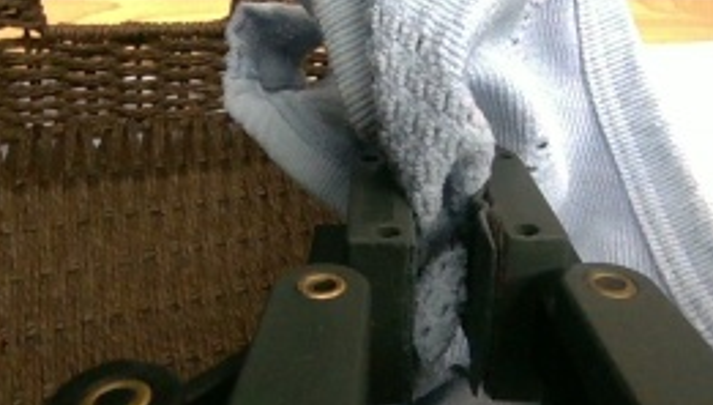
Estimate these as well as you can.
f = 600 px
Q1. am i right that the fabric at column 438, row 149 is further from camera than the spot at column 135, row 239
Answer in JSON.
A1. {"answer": false}

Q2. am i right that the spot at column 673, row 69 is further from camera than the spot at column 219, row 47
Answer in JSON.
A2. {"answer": true}

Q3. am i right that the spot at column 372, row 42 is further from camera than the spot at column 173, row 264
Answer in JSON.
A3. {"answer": false}

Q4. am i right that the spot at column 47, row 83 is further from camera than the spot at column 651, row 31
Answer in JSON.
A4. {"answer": false}

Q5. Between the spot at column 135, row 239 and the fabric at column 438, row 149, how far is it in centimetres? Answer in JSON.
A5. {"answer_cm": 22.7}

